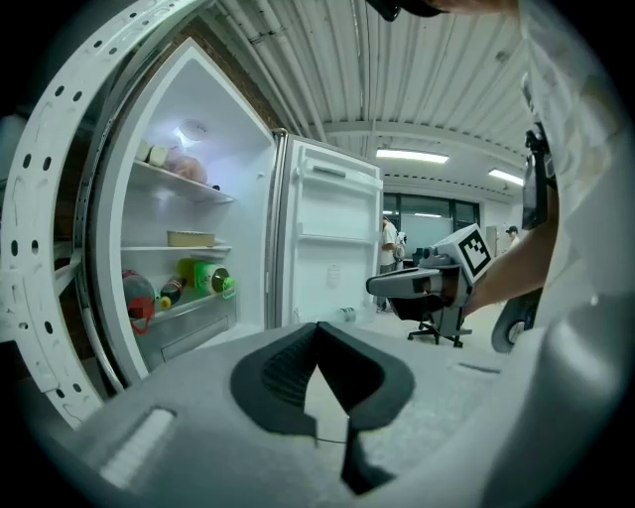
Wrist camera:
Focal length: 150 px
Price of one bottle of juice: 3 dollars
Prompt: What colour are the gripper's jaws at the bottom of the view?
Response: The gripper's jaws are black.

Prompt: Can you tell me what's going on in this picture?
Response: A fisheye view from a gripper shows an open fridge with some items on its shelves, a person's arm near another gripper-like device with a black-and-white square marker, and a room with people in the background.

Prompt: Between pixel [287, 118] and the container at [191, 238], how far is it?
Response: 183.0 cm

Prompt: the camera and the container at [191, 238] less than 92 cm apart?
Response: yes

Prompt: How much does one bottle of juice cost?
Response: One bottle of juice costs 3 dollars.

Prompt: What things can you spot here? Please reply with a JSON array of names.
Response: ["refrigerator", "refrigerator door", "shelves", "bottles", "gripper jaws", "black-and-white square marker", "arm", "office chair", "ceiling lights", "people"]

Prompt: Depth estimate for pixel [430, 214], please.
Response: 337.8 cm

